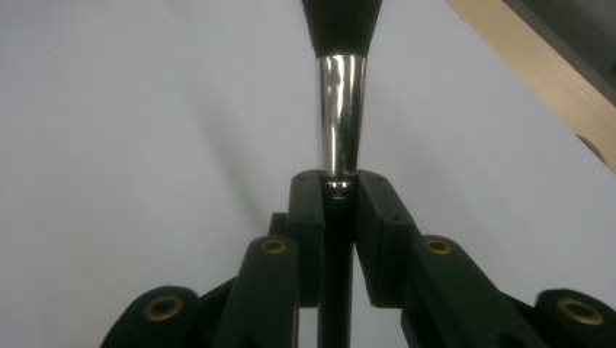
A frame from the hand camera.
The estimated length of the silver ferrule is 3.8 cm.
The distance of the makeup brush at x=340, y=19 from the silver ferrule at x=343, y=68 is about 1.1 cm.
